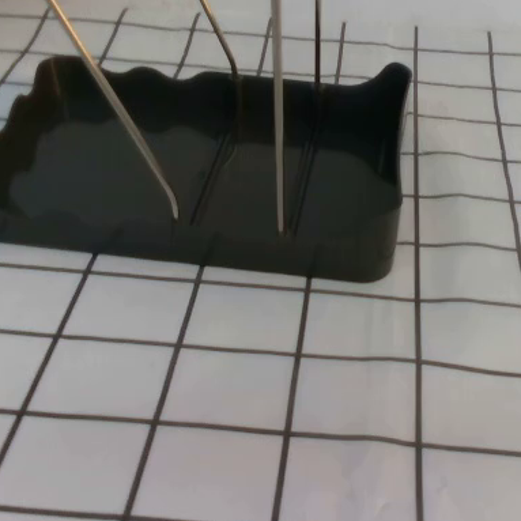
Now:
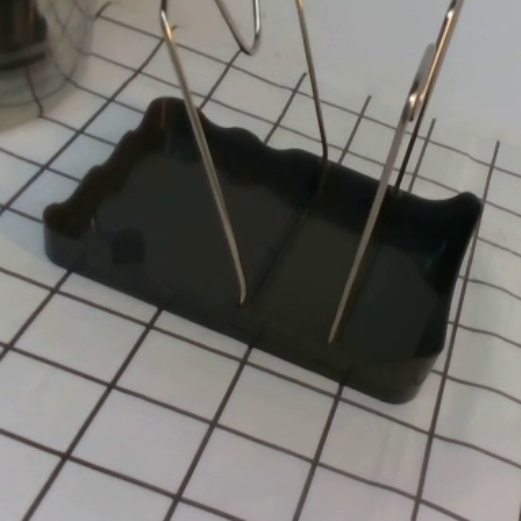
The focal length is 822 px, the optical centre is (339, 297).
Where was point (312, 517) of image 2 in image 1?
[307, 406]
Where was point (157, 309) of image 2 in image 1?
[91, 255]
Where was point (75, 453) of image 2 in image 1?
[31, 407]
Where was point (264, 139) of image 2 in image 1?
[170, 76]
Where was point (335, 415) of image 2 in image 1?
[309, 307]
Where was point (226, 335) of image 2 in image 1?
[173, 261]
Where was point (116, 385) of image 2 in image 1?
[62, 334]
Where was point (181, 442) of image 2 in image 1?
[147, 370]
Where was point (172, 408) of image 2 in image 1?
[129, 341]
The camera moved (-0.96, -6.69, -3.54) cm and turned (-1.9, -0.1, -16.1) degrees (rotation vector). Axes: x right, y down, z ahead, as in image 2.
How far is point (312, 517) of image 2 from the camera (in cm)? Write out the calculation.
Match in image 1: (307, 406)
Lens distortion: small
With the camera's turn undone = (307, 406) rotated by (1.9, 0.1, 16.1) degrees = (283, 366)
Disparity in y = 366 − 517 = -151 px
Pixels from centre = 366 − 297 = 69 px
Depth = (focal length × move down − pixels from centre × move ahead) / disparity = (822 × (-6.69) − 69 × (-3.54)) / (-151) = (-5499.18 − (-244.26)) / (-151) = -5254.92 / (-151) = 34.8 cm
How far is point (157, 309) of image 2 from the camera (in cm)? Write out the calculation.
Match in image 1: (91, 255)
Lens distortion: small
With the camera's turn undone = (91, 255) rotated by (1.9, 0.1, 16.1) degrees = (117, 161)
Disparity in y = 161 − 309 = -148 px
Pixels from centre = 161 − 297 = -136 px
Depth = (focal length × move down − pixels from centre × move ahead) / disparity = (822 × (-6.69) − (-136) × (-3.54)) / (-148) = (-5499.18 − 481.44) / (-148) = -5980.62 / (-148) = 40.4 cm
